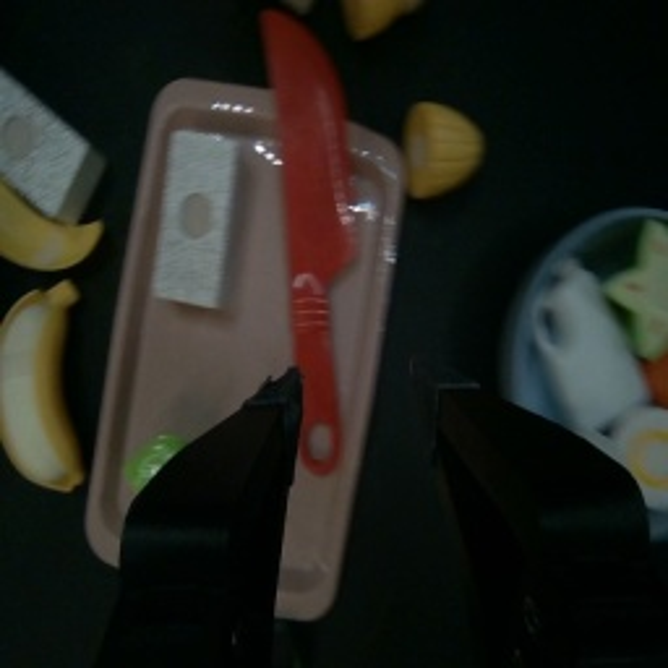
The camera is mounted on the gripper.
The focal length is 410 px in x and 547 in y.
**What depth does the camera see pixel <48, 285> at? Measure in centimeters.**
24.3 centimeters

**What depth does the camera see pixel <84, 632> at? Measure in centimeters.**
23.9 centimeters

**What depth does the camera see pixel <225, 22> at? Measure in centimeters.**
24.0 centimeters

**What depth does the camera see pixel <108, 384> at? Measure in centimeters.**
22.9 centimeters

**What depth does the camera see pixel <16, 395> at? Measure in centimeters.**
22.0 centimeters

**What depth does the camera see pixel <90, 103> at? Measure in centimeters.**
24.0 centimeters

